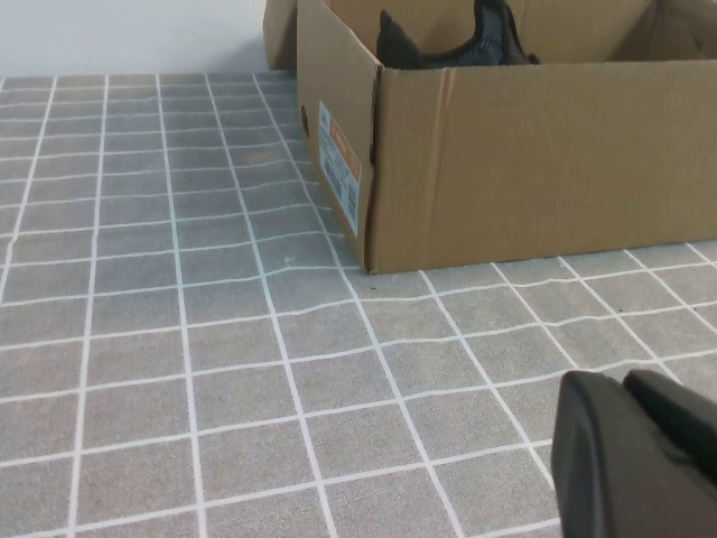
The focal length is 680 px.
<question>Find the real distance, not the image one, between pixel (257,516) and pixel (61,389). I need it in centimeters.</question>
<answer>About 12.0 cm, straight-line.</answer>
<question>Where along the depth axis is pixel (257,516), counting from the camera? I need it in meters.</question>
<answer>Somewhere near 0.270 m.</answer>
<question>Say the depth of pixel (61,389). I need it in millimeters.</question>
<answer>About 323 mm from the camera.</answer>
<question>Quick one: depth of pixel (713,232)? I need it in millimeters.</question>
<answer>About 463 mm.</answer>
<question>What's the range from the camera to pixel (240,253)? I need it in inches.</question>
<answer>Depth: 16.8 in.</answer>
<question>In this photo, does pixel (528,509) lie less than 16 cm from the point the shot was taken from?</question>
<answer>no</answer>
